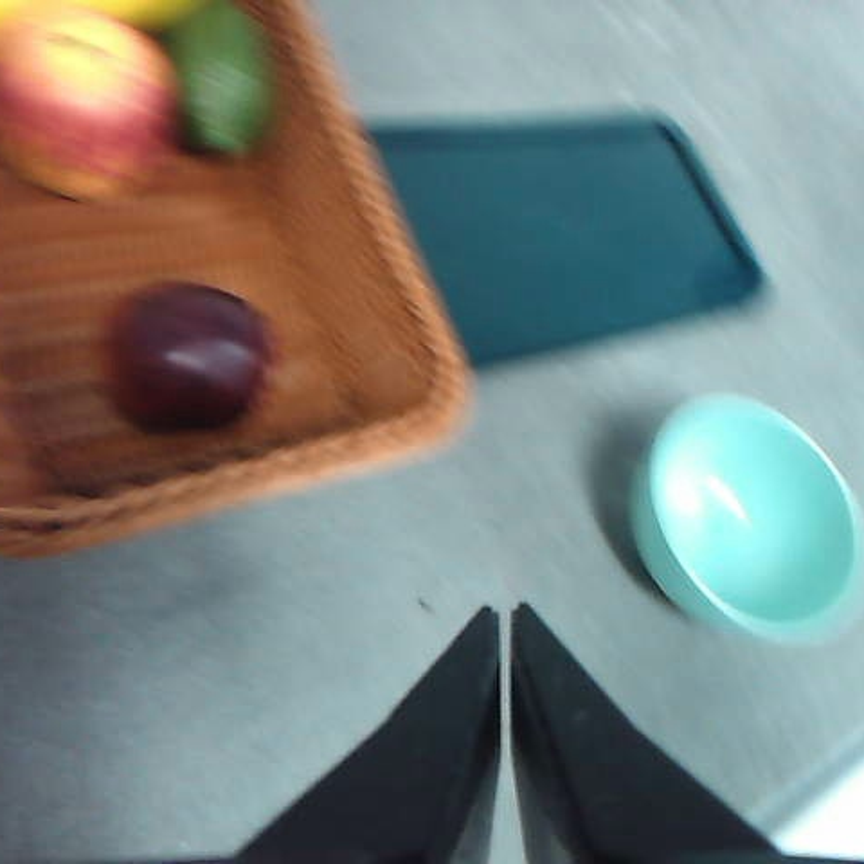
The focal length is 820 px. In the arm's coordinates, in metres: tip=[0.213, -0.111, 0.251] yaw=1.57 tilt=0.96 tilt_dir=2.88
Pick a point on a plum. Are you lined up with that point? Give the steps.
Plum: pixel (189, 353)
Where the gripper would land if lowered vertically: (295, 821)
Error right in the picture ≈ -0.069 m
Error up in the picture ≈ 0.145 m
Picture right, in the arm's axes = (cos(yaw), sin(yaw)) = (cos(1.57), sin(1.57)) = (0.001, 1.000)
Picture up, in the arm's axes = (-sin(yaw), cos(yaw)) = (-1.000, 0.001)
Move = error right * picture right + error up * picture up = -0.069 * (0.001, 1.000) + 0.145 * (-1.000, 0.001) = (-0.145, -0.069) m
Target = tip + move = (0.213, -0.111) + (-0.145, -0.069) = (0.068, -0.180) m
Length of the move = sqrt((-0.145)^2 + (-0.069)^2) = 0.161 m
Lined up (within 0.02 m)? 0.161 >= 0.02, so no
